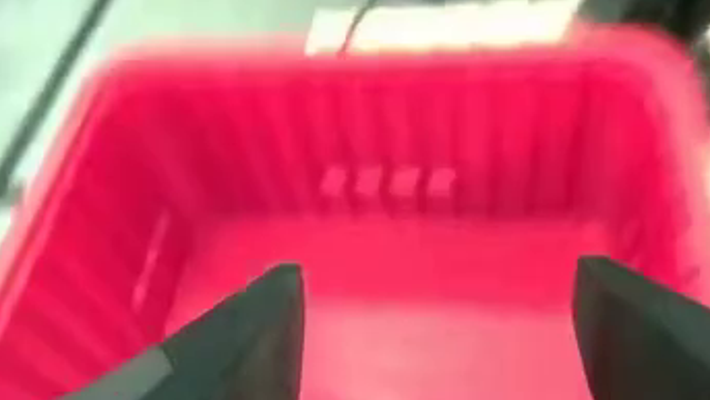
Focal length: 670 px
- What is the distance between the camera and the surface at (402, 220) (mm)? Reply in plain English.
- The estimated depth of the surface at (402, 220) from the camera is 643 millimetres.
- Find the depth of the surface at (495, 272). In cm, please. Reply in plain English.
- The distance from the camera to the surface at (495, 272) is 59.1 centimetres.
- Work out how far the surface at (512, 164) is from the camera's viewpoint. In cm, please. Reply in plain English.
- The surface at (512, 164) sits 55.9 centimetres from the camera.
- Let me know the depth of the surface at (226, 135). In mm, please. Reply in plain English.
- Seen from the camera, the surface at (226, 135) lies at a depth of 580 millimetres.
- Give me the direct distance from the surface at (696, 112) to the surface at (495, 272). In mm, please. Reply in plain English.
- The surface at (495, 272) lies at a distance from the surface at (696, 112) of about 235 millimetres.
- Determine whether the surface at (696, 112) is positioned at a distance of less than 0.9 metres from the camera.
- Yes.
